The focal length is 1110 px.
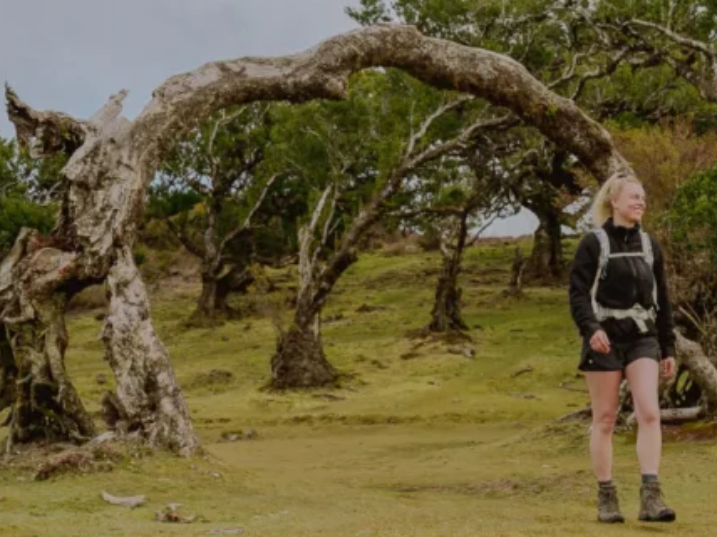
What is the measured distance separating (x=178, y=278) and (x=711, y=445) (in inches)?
1636

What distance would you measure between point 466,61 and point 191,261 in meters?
43.0

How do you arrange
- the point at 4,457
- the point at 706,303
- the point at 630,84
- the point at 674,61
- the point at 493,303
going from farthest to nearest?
the point at 493,303 → the point at 630,84 → the point at 674,61 → the point at 706,303 → the point at 4,457

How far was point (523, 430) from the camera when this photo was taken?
16455 mm

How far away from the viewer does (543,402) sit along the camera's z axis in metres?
20.5

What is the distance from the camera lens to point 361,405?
21433 millimetres

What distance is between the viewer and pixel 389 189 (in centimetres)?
2375

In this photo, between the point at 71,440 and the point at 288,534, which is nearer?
the point at 288,534

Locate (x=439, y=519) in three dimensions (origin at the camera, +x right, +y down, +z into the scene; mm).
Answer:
(582, 1747, 7886)

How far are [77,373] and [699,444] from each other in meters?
18.2

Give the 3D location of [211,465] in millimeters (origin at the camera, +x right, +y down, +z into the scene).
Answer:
(-1278, 1751, 10329)

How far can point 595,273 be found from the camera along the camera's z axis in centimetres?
766

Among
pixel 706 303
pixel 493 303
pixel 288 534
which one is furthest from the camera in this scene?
pixel 493 303

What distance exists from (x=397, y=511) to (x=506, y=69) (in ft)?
21.4

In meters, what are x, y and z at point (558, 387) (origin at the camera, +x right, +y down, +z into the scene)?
(4.04, 2.40, 22.25)

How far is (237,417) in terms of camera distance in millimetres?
20406

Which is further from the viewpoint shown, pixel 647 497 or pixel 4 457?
pixel 4 457

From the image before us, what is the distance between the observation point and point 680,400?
15481mm

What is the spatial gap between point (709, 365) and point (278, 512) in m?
4.88

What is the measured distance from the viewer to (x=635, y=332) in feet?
25.0

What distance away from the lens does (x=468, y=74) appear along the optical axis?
12.9 m

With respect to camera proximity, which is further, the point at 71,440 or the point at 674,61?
the point at 674,61

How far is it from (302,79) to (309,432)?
7.65 metres
